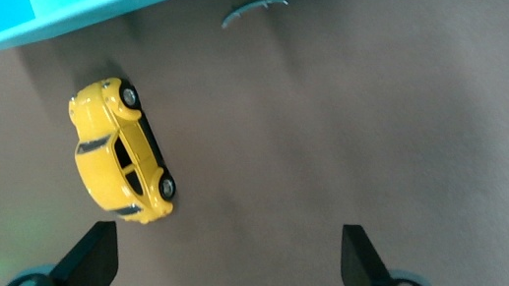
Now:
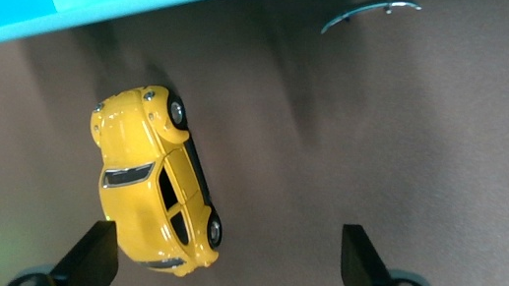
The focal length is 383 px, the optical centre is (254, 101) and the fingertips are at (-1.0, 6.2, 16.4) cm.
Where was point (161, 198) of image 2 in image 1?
[116, 159]
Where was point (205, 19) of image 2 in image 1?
[142, 23]
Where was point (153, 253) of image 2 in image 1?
[117, 202]
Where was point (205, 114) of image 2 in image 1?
[152, 97]
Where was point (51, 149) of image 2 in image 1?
[47, 133]
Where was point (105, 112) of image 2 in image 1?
[77, 100]
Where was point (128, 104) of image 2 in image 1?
[92, 93]
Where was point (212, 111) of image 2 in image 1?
[157, 94]
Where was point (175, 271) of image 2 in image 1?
[140, 219]
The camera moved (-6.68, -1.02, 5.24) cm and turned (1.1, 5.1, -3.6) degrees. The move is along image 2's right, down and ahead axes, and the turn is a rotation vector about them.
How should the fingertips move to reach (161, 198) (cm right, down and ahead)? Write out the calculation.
Same point in image 1: (116, 159)
Lens distortion: small
Without the rotation = (116, 159) rotated by (-1.1, -5.1, 3.6) degrees = (72, 159)
Parallax in x = 72 - 161 = -89 px
Pixels from centre = 72 - 254 = -182 px
Depth = (focal length * move right - pixels from centre * move ahead) / parallax = (383 * (-6.68) - (-182) * 5.24) / (-89) = (-2558.44 - (-953.68)) / (-89) = -1604.76 / (-89) = 18.0 cm
Right of the camera = (x - centre x) * depth / focal length = (161 - 254) * 18.0 / 383 = -4.4 cm
Down from the camera = (y - centre y) * depth / focal length = (198 - 101) * 18.0 / 383 = 4.6 cm
From the fingertips = (right, down, depth) - fingertips = (-4.4, 4.6, 18.0) - (-1.0, 6.2, 16.4) = (-3.4, -1.6, 1.6) cm
Would closing now pinch that exact spot? no
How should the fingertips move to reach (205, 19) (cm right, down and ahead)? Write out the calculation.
Same point in image 1: (142, 23)
Lens distortion: small
Without the rotation = (142, 23) rotated by (-1.1, -5.1, 3.6) degrees = (110, 20)
Parallax in x = 110 - 205 = -95 px
Pixels from centre = 110 - 254 = -144 px
Depth = (focal length * move right - pixels from centre * move ahead) / parallax = (383 * (-6.68) - (-144) * 5.24) / (-95) = (-2558.44 - (-754.56)) / (-95) = -1803.88 / (-95) = 19.0 cm
Right of the camera = (x - centre x) * depth / focal length = (205 - 254) * 19.0 / 383 = -2.4 cm
Down from the camera = (y - centre y) * depth / focal length = (19 - 101) * 19.0 / 383 = -4.1 cm
From the fingertips = (right, down, depth) - fingertips = (-2.4, -4.1, 19.0) - (-1.0, 6.2, 16.4) = (-1.4, -10.3, 2.6) cm
Would closing now pinch that exact spot? no
